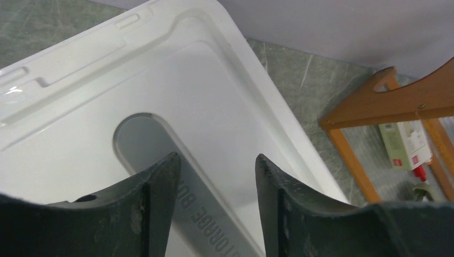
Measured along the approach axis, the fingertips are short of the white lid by 2.0 inches.
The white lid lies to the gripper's left.
